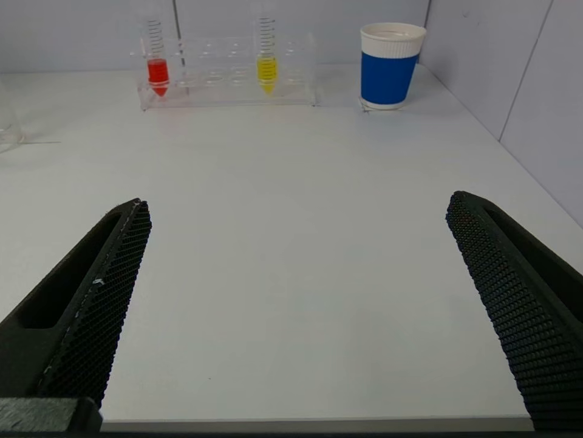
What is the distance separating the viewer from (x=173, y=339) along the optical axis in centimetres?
24.7

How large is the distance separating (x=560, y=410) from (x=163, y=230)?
303mm

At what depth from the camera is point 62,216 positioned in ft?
1.13

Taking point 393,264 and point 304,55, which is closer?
point 393,264

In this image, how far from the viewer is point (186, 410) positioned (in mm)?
212

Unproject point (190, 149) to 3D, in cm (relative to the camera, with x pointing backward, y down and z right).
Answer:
(-44.2, -7.8, -11.5)

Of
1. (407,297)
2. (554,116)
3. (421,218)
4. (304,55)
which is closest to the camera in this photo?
(407,297)

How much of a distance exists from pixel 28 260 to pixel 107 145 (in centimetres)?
19.2

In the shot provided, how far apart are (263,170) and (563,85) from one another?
0.28m

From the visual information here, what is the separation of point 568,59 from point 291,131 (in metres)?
0.27

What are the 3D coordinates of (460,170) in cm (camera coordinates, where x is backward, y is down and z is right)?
(-41.3, -4.9, 17.1)

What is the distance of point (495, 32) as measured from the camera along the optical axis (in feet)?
1.52

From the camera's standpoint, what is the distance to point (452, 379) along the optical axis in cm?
23.1

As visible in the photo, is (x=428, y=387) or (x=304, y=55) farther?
(x=304, y=55)

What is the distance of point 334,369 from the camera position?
0.769ft

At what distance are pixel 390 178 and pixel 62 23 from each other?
58.4cm

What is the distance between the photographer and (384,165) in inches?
16.48

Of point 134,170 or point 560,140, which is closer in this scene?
point 560,140

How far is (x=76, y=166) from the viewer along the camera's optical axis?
412 millimetres

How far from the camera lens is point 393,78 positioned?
19.49 inches

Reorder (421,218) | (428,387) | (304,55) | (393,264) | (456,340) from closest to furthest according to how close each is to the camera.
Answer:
(428,387), (456,340), (393,264), (421,218), (304,55)

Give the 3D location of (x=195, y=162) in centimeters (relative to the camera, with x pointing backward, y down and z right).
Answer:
(-42.1, -6.1, -10.4)

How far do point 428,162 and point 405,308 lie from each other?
207 mm
